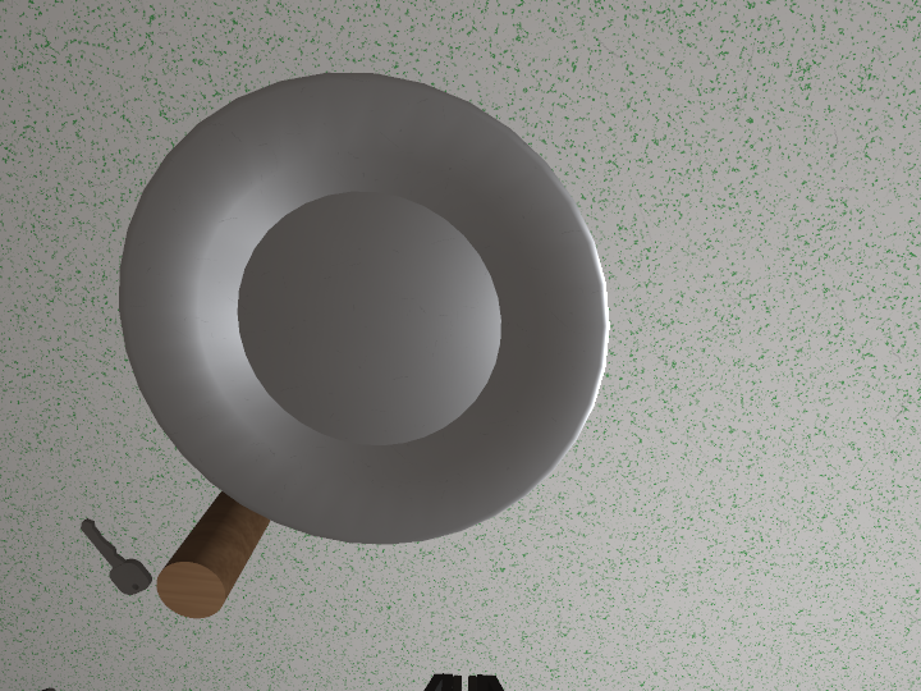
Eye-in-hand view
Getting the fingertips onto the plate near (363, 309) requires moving 0.05 meters to the left, 0.01 meters up and 0.20 meters forward.
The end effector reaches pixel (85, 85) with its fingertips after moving 0.17 meters to the left, 0.10 meters up and 0.21 meters forward.
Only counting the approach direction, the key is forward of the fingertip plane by 0.20 meters.
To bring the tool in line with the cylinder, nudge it left.
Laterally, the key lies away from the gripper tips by 0.20 meters to the left.
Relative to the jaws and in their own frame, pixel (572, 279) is 0.04 meters to the right, 0.02 meters up and 0.19 meters forward.
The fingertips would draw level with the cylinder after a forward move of 0.15 meters.
